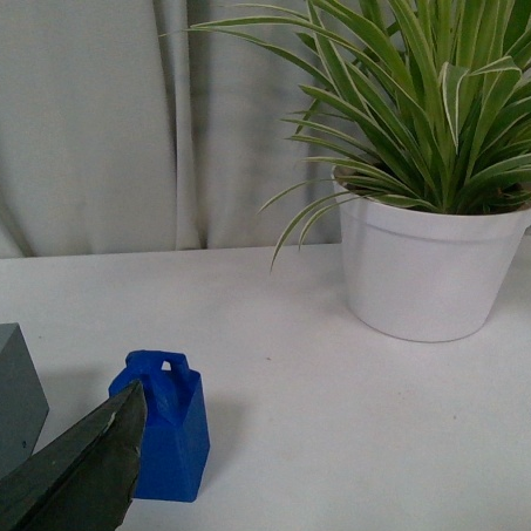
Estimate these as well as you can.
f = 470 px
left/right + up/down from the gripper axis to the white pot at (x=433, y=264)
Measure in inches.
Shift 4.0 in to the right and 3.9 in down.
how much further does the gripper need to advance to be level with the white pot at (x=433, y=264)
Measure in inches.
10.0 in from the fingertips.
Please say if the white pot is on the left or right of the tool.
Looks like right.
